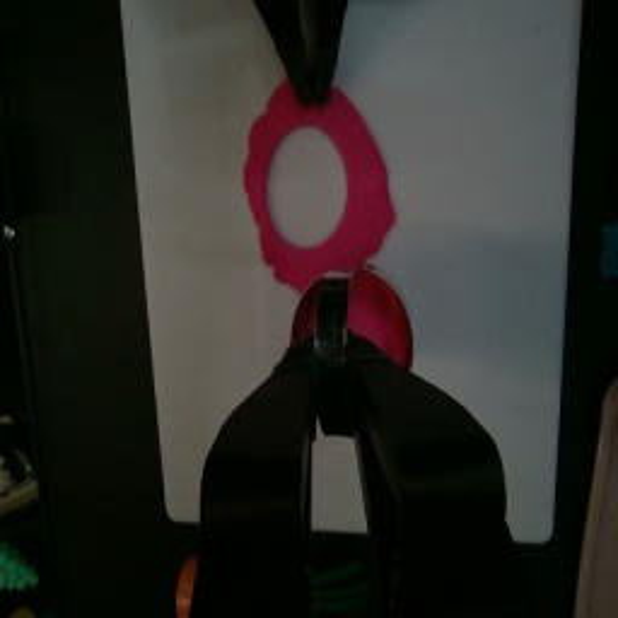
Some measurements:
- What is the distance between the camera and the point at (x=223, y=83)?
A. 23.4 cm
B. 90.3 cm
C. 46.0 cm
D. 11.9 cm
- A.
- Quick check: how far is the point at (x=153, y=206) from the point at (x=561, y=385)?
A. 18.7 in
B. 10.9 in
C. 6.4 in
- B.
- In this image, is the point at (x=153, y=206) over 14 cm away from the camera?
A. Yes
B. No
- A.
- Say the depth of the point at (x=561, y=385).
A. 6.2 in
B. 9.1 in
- B.
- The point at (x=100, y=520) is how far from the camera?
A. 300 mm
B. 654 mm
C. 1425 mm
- A.
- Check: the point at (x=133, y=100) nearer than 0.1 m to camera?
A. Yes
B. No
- B.
